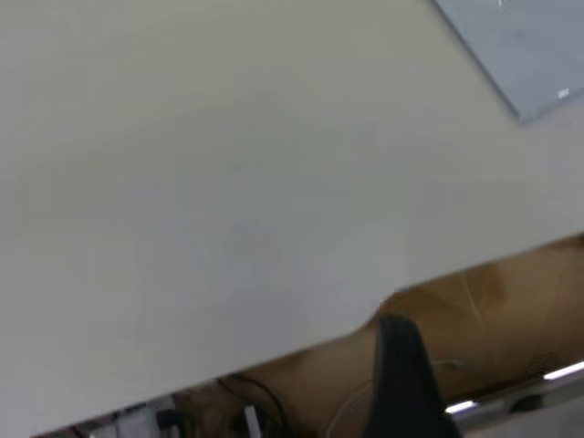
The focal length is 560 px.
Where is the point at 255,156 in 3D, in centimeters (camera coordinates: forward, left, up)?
(53.2, 4.0, 6.6)

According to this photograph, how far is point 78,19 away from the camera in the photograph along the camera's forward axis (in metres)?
0.566

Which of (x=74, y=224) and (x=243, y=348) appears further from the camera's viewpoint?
(x=74, y=224)

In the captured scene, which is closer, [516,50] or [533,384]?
[516,50]

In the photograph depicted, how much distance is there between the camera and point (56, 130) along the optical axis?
53.9 centimetres

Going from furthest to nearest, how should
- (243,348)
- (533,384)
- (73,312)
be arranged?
(533,384) > (73,312) > (243,348)

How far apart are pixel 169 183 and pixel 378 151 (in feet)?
0.656

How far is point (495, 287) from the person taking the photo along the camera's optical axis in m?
1.287

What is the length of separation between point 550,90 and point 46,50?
1.620 ft

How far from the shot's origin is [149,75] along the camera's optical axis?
1.810ft

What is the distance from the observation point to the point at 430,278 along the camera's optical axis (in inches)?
19.82

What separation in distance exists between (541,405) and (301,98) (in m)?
0.697

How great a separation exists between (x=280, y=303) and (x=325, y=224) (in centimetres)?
8.3

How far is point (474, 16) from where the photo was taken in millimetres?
561

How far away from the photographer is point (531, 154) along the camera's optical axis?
530mm

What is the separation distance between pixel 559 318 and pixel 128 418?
3.154 feet

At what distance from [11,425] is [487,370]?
40.24 inches

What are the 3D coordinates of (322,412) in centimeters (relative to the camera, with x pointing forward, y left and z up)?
(123.9, -5.4, -41.4)

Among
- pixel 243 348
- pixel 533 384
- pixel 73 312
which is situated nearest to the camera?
pixel 243 348

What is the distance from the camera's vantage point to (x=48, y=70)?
0.554 metres

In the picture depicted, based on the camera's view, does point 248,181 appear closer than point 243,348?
No

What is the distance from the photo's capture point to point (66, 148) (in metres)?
0.535

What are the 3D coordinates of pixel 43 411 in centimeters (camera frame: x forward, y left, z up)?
(48.0, 21.7, -15.9)
